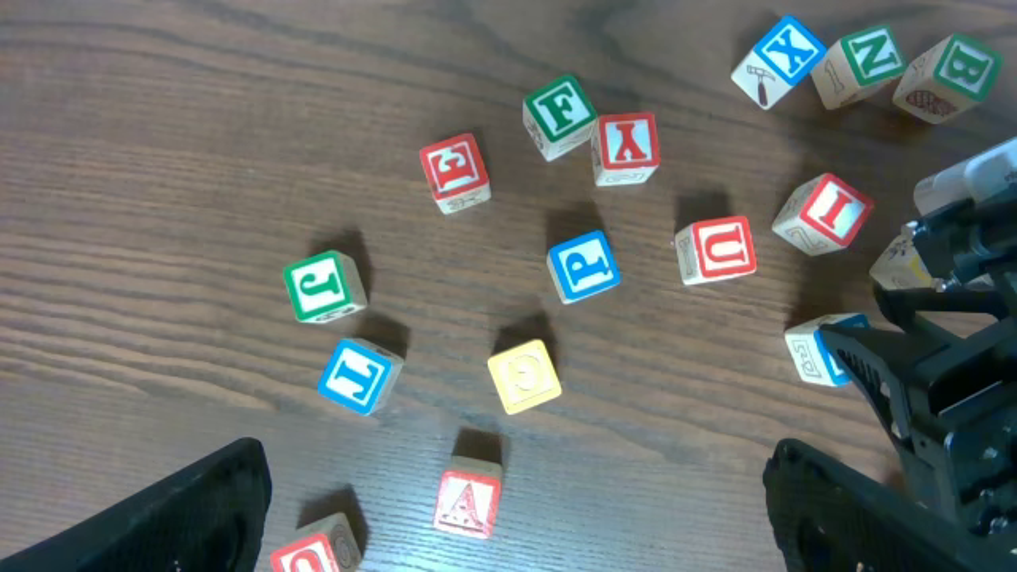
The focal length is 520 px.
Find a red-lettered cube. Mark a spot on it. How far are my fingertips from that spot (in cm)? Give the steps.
Where the fingertips would meet: at (506, 469), depth ≈ 9.5 cm
Red-lettered cube: at (450, 158), depth ≈ 27.2 cm
Ahead = object depth - fingertip depth = 27.2 - 9.5 = 17.7 cm
Right of the fingertips ≈ -3.1 cm
Down from the fingertips ≈ -10.2 cm
Total distance = √(ahead² + right² + down²) = √(17.7² + (-3.1)² + (-10.2)²) = 20.7 cm
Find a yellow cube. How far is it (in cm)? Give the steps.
Position in the image: (520, 366)
Edges: (496, 388), (552, 365)
Apparent size = √((552 - 496)² + (388 - 365)²) = 61 px
Physical size ≈ 3.0 cm
Distance from the camera = focal length × physical size / apparent size = 520 × 3.0 / 61 = 25.6 cm
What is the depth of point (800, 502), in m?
0.082
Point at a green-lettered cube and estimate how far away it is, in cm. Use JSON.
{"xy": [323, 277], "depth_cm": 26.6}
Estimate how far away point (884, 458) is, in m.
0.285
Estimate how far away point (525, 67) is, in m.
0.308
